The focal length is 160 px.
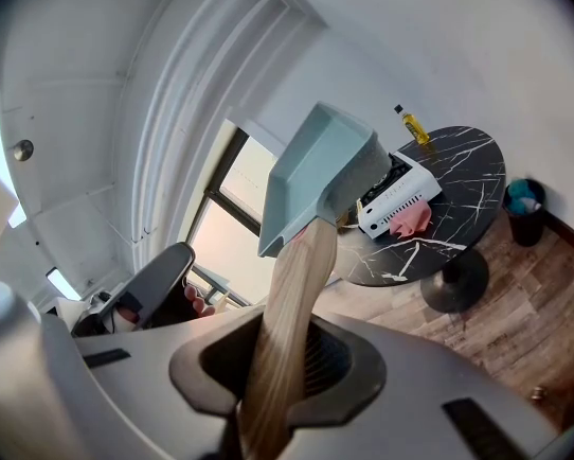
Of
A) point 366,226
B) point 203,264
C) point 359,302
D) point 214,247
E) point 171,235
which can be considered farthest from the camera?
point 203,264

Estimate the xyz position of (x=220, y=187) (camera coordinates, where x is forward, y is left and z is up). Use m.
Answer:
(1.817, 0.796, 0.517)

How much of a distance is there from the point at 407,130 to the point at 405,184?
0.940 metres

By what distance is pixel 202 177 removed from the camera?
1.526m

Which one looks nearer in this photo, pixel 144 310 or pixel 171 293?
pixel 144 310

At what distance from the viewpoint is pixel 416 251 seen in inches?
13.07

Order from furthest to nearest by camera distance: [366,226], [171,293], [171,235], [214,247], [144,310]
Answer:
1. [214,247]
2. [171,235]
3. [366,226]
4. [171,293]
5. [144,310]

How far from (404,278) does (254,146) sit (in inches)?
63.81

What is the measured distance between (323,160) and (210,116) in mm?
1477

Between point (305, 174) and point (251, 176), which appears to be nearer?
point (305, 174)

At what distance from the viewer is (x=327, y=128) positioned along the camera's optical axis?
0.207 meters

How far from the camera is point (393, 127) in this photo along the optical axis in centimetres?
91.7

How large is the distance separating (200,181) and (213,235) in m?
0.941

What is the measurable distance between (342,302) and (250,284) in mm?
1715

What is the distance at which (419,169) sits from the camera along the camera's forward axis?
0.372 meters

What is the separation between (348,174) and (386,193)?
1.484 ft

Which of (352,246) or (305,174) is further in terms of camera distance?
(352,246)

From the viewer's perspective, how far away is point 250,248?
7.236 ft

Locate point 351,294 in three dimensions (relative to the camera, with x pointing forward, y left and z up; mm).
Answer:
(1412, -610, -611)

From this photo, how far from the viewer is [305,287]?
0.283 feet

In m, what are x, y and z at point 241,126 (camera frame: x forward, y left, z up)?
(1.135, 0.360, 0.830)

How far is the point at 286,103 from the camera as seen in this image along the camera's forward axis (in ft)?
3.309

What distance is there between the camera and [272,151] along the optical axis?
119.5 centimetres
